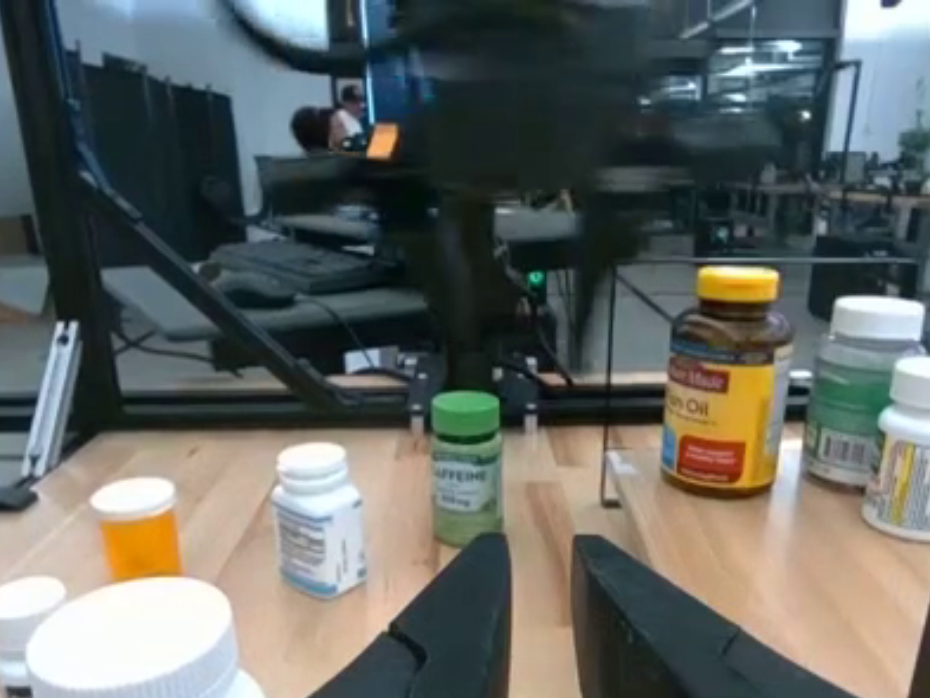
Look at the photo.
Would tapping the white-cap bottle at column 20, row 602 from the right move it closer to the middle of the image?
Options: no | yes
no
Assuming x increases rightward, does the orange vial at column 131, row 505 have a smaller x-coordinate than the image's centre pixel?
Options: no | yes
yes
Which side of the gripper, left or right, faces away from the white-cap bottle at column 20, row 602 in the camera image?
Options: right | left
right
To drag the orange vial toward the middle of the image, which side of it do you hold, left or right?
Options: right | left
right
